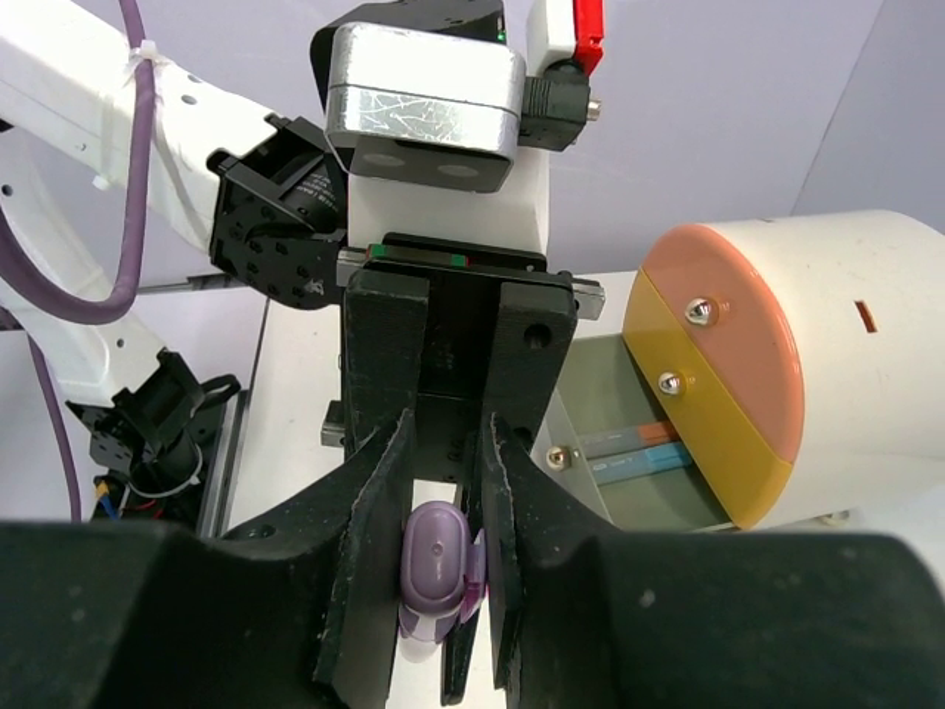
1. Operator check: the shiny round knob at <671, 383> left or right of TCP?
To center on the shiny round knob at <671, 383>, the arm must translate right.
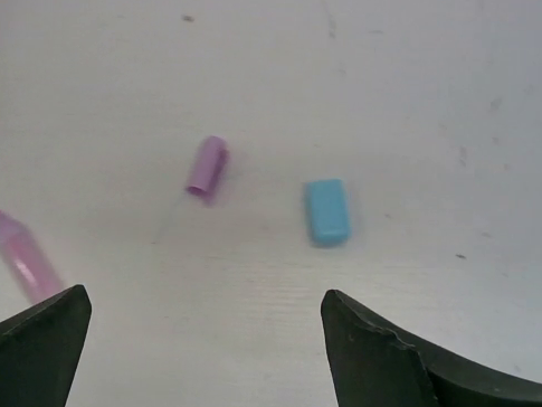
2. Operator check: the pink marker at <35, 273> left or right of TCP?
To center on the pink marker at <35, 273>, the arm must translate left.
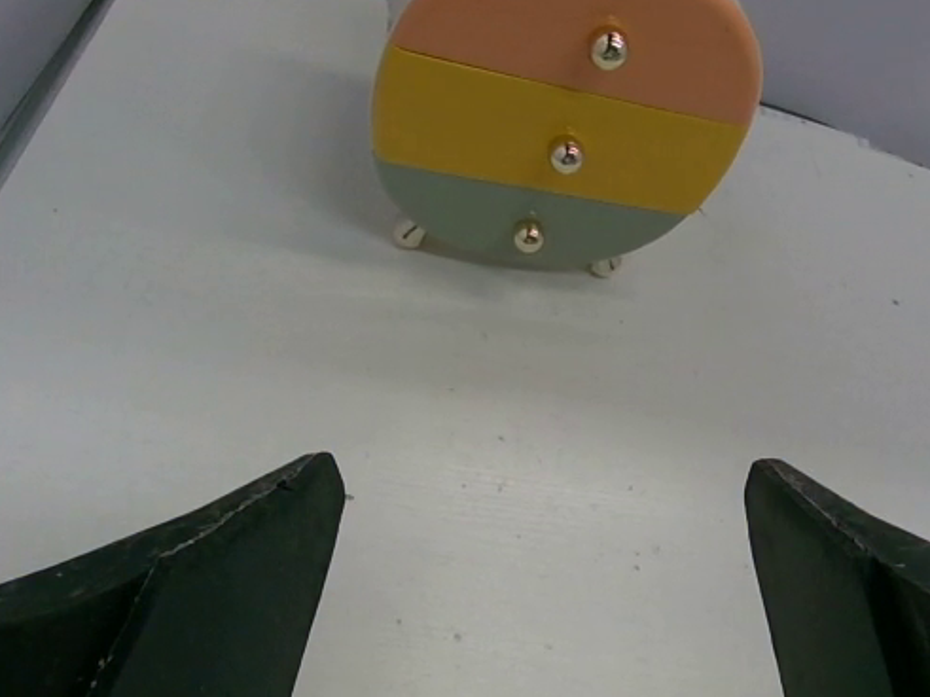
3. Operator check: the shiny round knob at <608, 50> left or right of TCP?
To center on the shiny round knob at <608, 50>, the arm must translate right.
